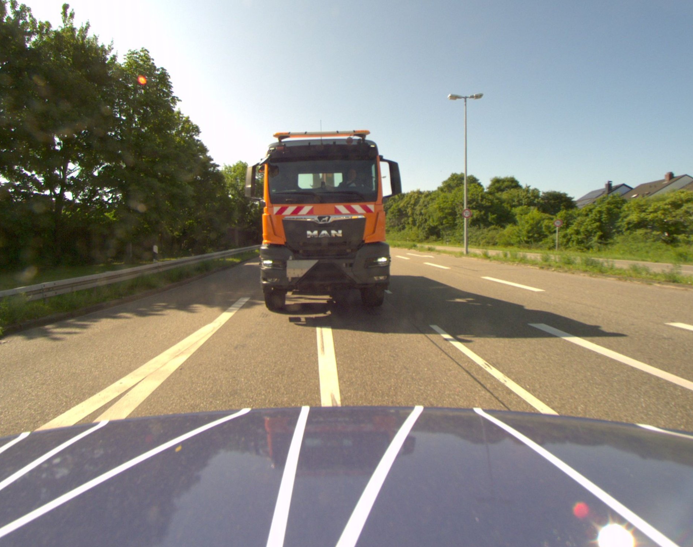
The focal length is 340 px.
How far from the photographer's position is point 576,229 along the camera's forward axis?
3206 cm

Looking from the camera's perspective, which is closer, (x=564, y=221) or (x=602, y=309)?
(x=602, y=309)

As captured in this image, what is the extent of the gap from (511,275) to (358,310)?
814 centimetres

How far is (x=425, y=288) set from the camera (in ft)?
34.5

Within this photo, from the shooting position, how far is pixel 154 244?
77.9 feet

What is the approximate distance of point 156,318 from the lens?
278 inches

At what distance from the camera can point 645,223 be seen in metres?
29.1

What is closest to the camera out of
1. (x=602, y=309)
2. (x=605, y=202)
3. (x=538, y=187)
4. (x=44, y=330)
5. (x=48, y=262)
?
(x=44, y=330)

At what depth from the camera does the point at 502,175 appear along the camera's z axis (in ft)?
214

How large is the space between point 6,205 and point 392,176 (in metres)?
14.6

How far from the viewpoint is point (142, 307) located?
321 inches

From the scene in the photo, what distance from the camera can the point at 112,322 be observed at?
6717mm

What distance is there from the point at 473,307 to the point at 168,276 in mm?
9427

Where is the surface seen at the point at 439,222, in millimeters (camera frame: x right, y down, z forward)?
(15101, -8847, 58295)

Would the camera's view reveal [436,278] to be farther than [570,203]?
No

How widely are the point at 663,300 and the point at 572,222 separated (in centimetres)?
2960

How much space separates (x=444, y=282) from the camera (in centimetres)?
1187

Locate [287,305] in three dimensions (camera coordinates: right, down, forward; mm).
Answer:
(-1513, 761, 8185)

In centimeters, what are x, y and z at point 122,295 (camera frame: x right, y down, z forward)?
(-610, 62, 850)

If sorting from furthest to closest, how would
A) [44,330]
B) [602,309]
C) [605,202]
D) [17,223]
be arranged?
1. [605,202]
2. [17,223]
3. [602,309]
4. [44,330]

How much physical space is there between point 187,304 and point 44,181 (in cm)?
1223

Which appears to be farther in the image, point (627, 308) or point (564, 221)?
point (564, 221)

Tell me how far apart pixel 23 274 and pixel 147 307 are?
10.7 metres
